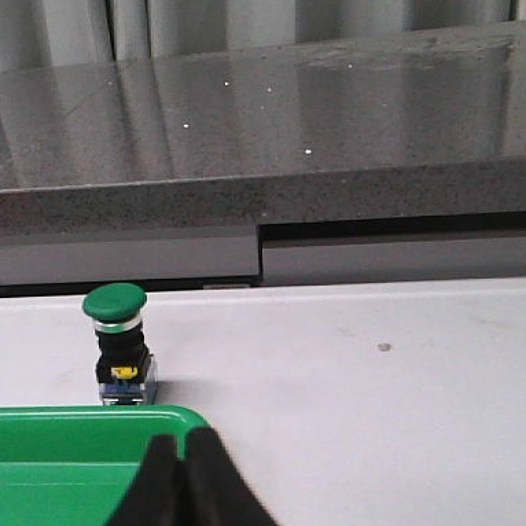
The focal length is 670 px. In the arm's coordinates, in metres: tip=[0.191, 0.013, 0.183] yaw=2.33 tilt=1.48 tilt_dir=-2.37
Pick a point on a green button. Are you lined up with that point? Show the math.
Green button: at (116, 301)
Spot straight below the gripper: below the image
Offset right in the image ≈ -0.051 m
Offset up in the image ≈ 0.266 m
Image right, in the arm's axes = (cos(yaw), sin(yaw)) = (cos(2.33), sin(2.33)) = (-0.688, 0.725)
Image up, in the arm's axes = (-sin(yaw), cos(yaw)) = (-0.725, -0.688)
Move = offset right × image right + offset up × image up = -0.051 × (-0.688, 0.725) + 0.266 × (-0.725, -0.688) = (-0.158, -0.220) m
Target = tip + move = (0.191, 0.013) + (-0.158, -0.220) = (0.033, -0.207) m
Length of the move = √((-0.158)² + (-0.220)²) = 0.271 m
Lined up (within 0.02 m)? 0.271 ≥ 0.02, so no
